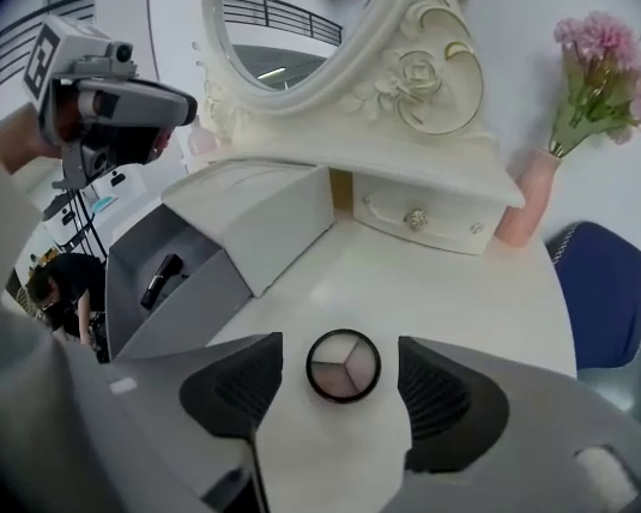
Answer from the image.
Operator: Is an open grey box visible? Yes or no?
Robot: yes
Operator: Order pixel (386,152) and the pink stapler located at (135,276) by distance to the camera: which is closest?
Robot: no pink stapler in view
Operator: Estimate depth: pixel (502,282). Report lengths in inches. Roughly is fine.
Robot: 5 in
